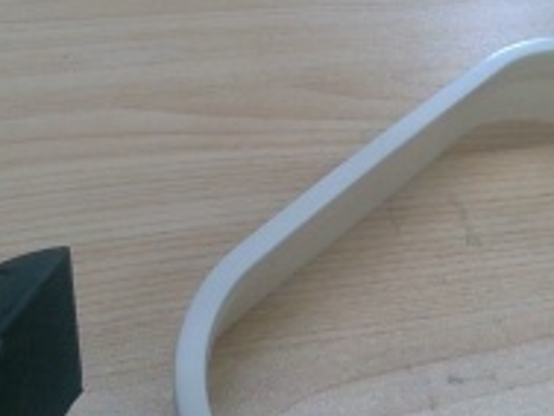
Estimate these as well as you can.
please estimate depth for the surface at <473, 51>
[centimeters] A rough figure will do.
24 cm
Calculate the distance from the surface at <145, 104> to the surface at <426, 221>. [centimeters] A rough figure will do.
10 cm
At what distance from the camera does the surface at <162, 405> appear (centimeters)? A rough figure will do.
15 cm
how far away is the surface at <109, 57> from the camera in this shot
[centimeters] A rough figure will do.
23 cm
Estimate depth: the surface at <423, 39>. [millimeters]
242 mm
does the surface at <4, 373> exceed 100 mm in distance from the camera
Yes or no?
no
